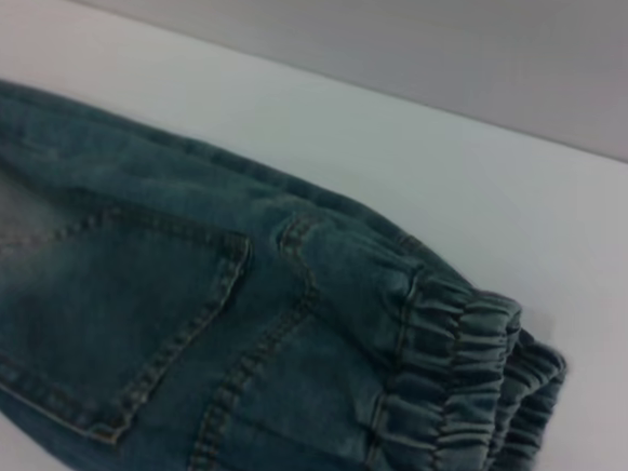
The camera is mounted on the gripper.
What's the distance to the waist seen at column 465, row 390 from the camera position? Answer: 256 millimetres
Which of the surface at column 219, row 164 or the surface at column 488, row 409 is the shorter distance from the camera? Answer: The surface at column 488, row 409
Compare the depth of the surface at column 346, row 174 and the surface at column 130, row 341; which is closer to the camera? Answer: The surface at column 130, row 341
Can you tell how far the surface at column 8, row 411 is from the camera? Answer: 329 millimetres
camera to the surface at column 381, row 25 distance pls Answer: 356 millimetres
Find the distance between the surface at column 14, row 69 and the camera. Answer: 484 millimetres
What's the spatial distance between the waist seen at column 465, row 390 and the surface at column 8, row 411? Answer: 222 millimetres
